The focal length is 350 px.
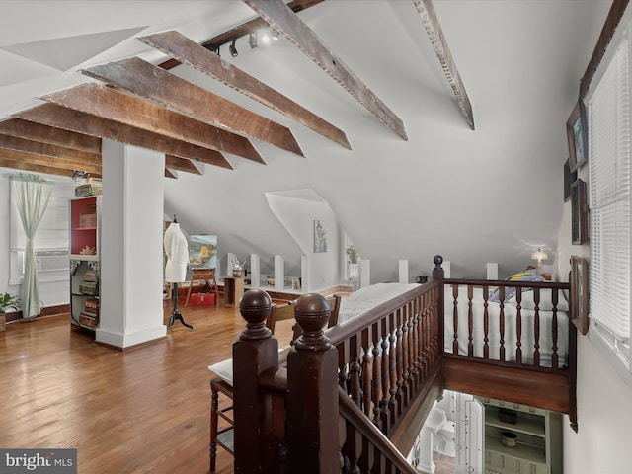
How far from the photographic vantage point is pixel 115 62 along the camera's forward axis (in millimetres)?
2355

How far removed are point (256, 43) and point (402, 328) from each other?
225cm

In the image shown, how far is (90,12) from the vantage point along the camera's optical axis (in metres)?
1.42

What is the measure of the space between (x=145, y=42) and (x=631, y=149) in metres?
2.18

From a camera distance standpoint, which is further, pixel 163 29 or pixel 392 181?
pixel 392 181

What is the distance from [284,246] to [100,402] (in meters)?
4.60

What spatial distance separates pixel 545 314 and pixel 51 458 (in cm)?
364

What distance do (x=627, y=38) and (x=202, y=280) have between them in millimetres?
7060

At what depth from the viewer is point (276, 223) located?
6.39 metres

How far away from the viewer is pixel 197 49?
218 centimetres

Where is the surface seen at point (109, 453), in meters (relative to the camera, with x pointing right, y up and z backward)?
(-1.21, -1.27, -2.08)

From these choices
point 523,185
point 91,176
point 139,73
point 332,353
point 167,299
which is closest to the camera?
point 332,353

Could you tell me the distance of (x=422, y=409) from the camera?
8.10 feet

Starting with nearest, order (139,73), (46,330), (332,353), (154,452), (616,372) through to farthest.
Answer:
1. (332,353)
2. (616,372)
3. (154,452)
4. (139,73)
5. (46,330)

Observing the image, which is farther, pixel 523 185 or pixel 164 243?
pixel 164 243

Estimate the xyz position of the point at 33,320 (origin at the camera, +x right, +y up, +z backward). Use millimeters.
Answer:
(-4343, -1281, -5449)

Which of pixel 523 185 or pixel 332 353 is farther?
pixel 523 185

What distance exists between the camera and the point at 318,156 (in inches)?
175

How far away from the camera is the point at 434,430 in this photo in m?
5.39

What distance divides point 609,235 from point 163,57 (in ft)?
10.1

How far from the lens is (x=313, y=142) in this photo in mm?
4309

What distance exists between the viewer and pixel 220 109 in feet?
10.9

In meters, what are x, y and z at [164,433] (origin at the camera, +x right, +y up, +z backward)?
(-0.98, -1.27, -2.29)
